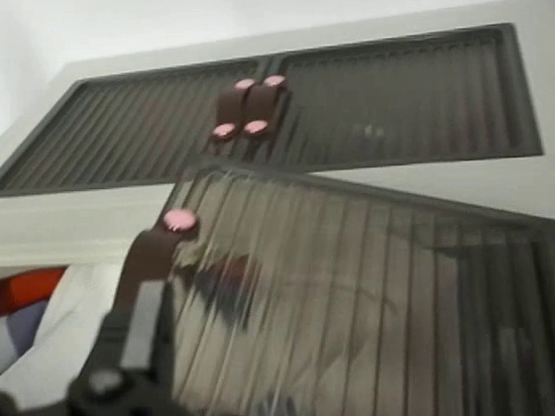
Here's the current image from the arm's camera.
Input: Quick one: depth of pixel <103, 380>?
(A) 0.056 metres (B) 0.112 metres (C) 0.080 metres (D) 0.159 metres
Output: B
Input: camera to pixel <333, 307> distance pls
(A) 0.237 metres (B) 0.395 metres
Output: B
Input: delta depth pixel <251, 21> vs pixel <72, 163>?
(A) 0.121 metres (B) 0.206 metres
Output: A
